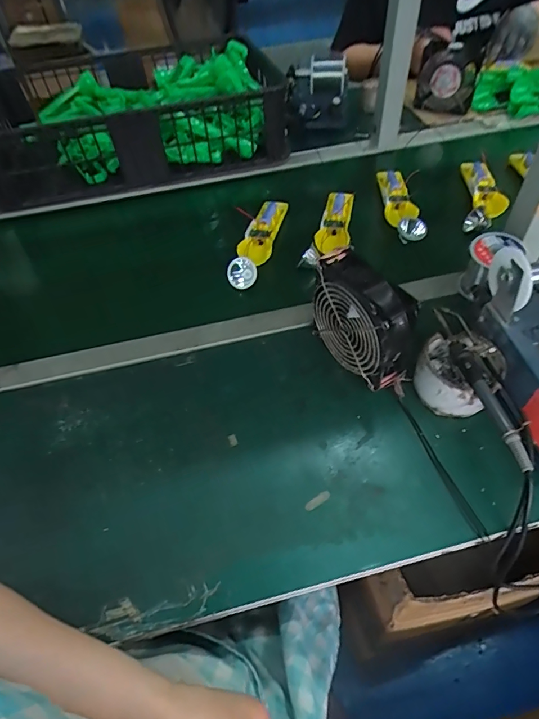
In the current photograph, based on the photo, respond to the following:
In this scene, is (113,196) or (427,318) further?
(113,196)

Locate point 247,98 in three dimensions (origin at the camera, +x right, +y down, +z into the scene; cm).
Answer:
(-3.9, -47.3, 77.2)

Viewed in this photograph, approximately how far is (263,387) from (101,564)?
0.797 ft

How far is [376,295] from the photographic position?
0.44 meters

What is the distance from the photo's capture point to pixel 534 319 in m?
0.46

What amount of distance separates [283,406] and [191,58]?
956 millimetres

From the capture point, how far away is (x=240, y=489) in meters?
0.43

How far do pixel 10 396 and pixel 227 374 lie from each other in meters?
0.27

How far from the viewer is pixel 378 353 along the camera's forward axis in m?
0.45

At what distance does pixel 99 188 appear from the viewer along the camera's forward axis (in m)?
0.83

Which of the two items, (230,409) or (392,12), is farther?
(392,12)

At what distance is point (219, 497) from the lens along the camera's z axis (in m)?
0.43

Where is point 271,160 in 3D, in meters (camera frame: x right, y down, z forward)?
(0.004, -0.408, 0.871)

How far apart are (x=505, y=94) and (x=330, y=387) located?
854 millimetres

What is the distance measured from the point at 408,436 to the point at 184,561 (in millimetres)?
257

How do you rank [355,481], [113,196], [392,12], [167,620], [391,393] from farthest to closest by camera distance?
[113,196]
[392,12]
[391,393]
[355,481]
[167,620]

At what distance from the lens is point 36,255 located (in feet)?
2.67

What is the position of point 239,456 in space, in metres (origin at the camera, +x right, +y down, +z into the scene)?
(-0.032, 0.104, 0.455)

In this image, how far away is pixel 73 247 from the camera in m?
0.83

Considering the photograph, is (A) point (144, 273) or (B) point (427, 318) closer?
(B) point (427, 318)

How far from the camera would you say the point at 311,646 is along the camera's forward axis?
1.532 ft

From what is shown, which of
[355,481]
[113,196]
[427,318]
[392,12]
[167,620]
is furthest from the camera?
[113,196]

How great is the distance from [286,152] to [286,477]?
2.281 feet
